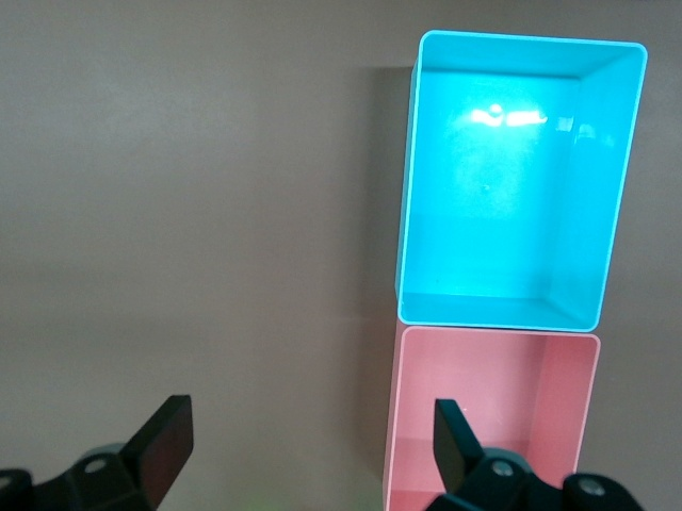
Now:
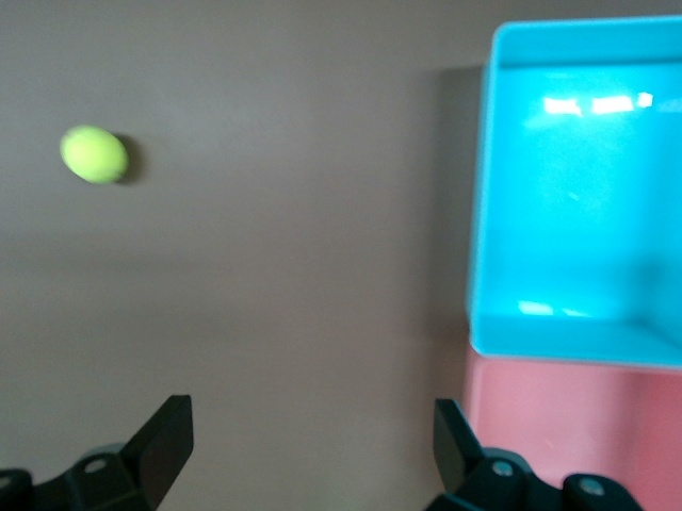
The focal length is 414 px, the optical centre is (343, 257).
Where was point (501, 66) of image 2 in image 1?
[427, 69]
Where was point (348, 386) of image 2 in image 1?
[285, 361]
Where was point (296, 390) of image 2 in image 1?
[235, 365]
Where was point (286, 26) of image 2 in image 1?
[232, 14]
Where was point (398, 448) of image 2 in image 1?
[331, 418]
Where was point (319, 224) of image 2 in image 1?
[260, 205]
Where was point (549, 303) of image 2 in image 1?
[464, 280]
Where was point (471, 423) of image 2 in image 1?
[396, 386]
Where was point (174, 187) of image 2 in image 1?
[114, 164]
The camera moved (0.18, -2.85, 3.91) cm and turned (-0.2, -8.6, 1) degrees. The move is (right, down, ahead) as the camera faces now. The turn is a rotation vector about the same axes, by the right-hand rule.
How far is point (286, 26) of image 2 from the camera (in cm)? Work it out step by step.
Match in image 1: (232, 14)
Lens distortion: small
Corrected for the turn = (232, 14) rotated by (0.2, 8.6, -1) degrees = (292, 20)
Parallax in x = 292 - 286 = 6 px, too small to triangulate
Depth by eye ~ 48.4 cm
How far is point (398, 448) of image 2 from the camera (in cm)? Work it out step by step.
Match in image 1: (331, 418)
Lens distortion: small
Corrected for the turn = (331, 418) rotated by (0.2, 8.6, -1) degrees = (396, 417)
Parallax in y = 417 - 448 = -31 px
Pixels from centre = 417 - 257 = 160 px
Depth = (focal length * move down - pixels from centre * move ahead) / parallax = (414 * (-2.85) - 160 * 3.91) / (-31) = (-1179.9 - 625.6) / (-31) = -1805.5 / (-31) = 58.2 cm
